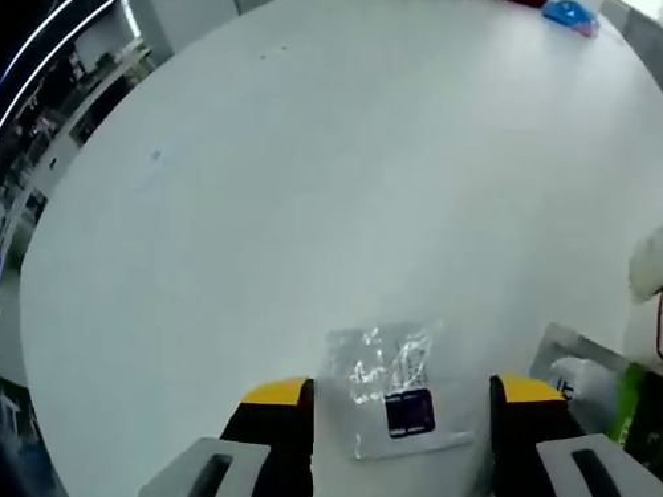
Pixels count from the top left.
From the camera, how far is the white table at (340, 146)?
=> 19.7 centimeters
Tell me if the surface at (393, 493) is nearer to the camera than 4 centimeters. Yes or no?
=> No
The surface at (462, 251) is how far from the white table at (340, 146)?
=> 11.5 centimeters
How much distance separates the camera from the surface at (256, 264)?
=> 16.6 centimeters
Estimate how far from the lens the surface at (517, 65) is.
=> 22.3 centimeters
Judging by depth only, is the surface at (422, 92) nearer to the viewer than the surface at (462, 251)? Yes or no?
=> No
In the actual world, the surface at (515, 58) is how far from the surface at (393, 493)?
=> 42.6 centimeters
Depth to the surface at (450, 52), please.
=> 25.0 centimeters
